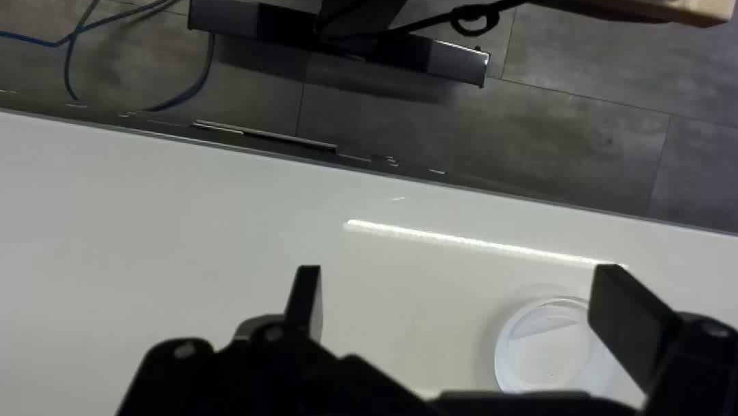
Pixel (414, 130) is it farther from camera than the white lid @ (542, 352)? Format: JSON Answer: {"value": true}
